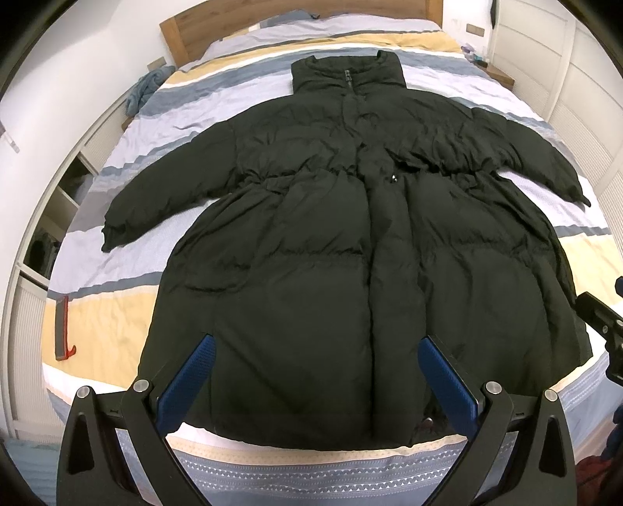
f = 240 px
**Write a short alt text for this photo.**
A dark puffer jacket spread out on a bed with striped bedding.

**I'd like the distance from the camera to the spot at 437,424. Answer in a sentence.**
The picture puts the spot at 437,424 at a depth of 15.3 cm.

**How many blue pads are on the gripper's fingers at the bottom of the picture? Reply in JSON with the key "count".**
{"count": 2}

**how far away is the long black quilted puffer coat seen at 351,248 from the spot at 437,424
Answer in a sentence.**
As the crow flies, the spot at 437,424 to the long black quilted puffer coat seen at 351,248 is 18.9 cm.

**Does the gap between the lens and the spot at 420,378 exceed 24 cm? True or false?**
false

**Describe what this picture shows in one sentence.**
A dark, padded jacket lies flat with its sleeves spread on a bed covered in striped bedding, with a black gripper with blue pads reaching in from the bottom.

